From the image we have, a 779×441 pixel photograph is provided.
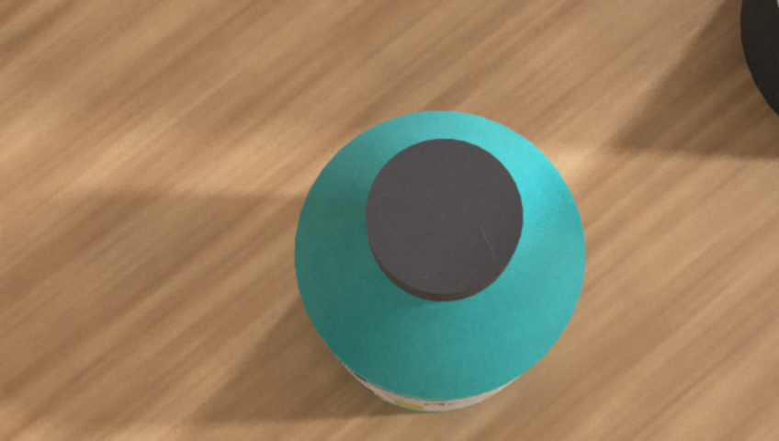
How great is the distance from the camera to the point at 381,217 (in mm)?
243

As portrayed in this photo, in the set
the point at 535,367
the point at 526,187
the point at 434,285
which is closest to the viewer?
the point at 434,285

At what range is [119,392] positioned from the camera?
0.388 meters

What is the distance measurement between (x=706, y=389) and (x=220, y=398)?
0.479ft

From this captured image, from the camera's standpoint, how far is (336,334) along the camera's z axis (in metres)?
0.281

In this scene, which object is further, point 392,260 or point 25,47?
point 25,47

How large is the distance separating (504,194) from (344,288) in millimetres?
47

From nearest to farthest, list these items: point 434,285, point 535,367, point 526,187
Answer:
point 434,285 < point 526,187 < point 535,367

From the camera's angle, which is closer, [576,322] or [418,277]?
[418,277]

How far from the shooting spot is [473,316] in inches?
10.37

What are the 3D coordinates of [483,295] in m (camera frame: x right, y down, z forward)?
(0.019, 0.015, 0.260)

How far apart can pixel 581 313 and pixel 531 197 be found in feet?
0.410

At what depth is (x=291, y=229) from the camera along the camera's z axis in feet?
1.298

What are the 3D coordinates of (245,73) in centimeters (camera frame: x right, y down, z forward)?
(-4.5, -4.6, 40.5)

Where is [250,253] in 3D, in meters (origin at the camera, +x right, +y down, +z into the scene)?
(-0.043, 0.010, 0.395)

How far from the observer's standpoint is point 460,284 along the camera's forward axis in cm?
24.1

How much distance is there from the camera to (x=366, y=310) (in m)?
0.270

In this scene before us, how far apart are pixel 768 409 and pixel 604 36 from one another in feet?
0.410

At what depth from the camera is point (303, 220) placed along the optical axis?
0.945 ft

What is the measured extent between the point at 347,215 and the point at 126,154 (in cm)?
15.0

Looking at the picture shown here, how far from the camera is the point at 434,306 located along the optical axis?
26.0 cm
